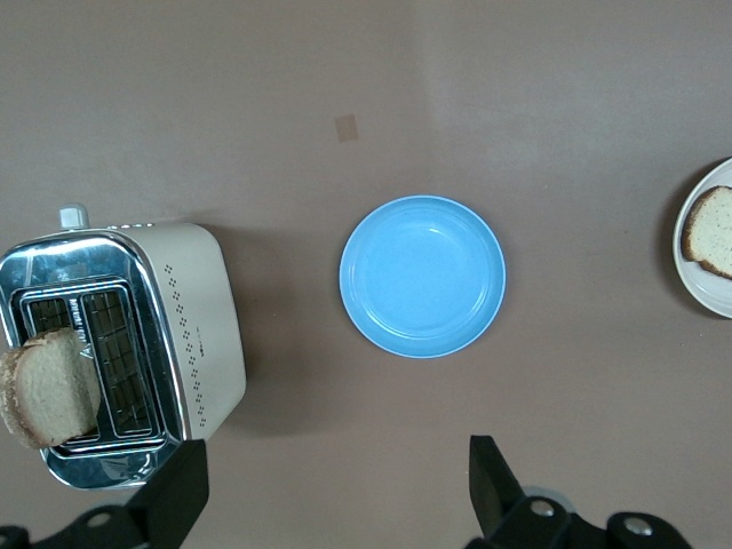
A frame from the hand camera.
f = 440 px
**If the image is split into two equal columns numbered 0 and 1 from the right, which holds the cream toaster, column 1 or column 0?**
column 1

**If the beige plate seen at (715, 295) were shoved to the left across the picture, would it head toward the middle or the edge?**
the middle

